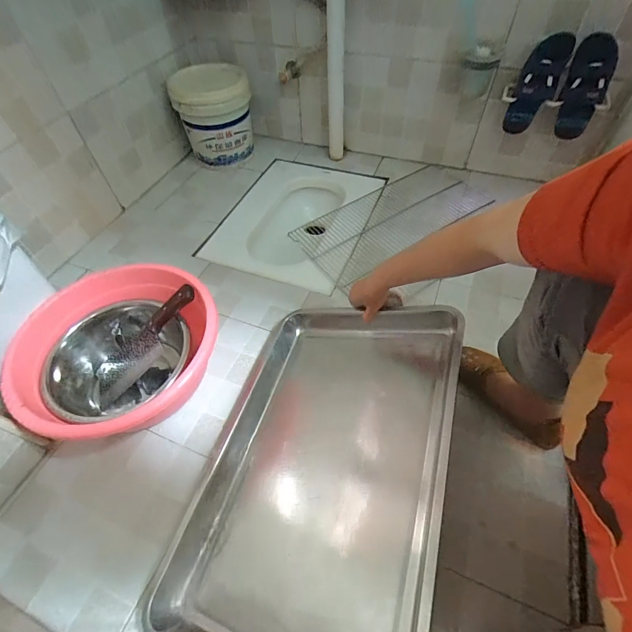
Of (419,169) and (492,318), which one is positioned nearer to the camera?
(492,318)

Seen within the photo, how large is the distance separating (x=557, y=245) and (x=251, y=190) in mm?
963

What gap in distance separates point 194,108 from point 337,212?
546mm

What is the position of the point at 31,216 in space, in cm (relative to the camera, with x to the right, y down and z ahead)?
(-67.7, -23.7, 83.3)

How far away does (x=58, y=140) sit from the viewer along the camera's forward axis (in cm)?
84.1

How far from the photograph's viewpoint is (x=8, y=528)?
1.894 ft

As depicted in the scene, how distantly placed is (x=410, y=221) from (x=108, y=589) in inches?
41.77

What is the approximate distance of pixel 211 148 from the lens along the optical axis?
3.832 feet

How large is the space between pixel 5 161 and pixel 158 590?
884 millimetres

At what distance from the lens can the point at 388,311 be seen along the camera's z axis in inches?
26.96

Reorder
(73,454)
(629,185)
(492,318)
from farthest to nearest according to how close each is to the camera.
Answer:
(492,318) → (73,454) → (629,185)

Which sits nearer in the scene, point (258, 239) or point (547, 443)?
point (547, 443)

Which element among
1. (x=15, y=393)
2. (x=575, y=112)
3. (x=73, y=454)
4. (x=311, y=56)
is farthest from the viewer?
(x=311, y=56)

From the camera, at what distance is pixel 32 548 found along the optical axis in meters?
0.560

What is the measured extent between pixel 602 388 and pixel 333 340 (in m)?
0.524

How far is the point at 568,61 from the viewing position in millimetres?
846

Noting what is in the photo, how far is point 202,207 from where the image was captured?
3.889 ft

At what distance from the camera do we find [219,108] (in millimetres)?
1086

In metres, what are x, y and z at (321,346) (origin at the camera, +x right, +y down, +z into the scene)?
(0.011, 0.064, 0.749)

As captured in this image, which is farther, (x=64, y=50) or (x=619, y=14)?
(x=64, y=50)

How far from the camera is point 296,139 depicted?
55.01 inches

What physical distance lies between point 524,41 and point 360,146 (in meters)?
0.549

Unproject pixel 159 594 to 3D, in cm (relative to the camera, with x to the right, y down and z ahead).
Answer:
(-22.7, 40.5, 50.9)
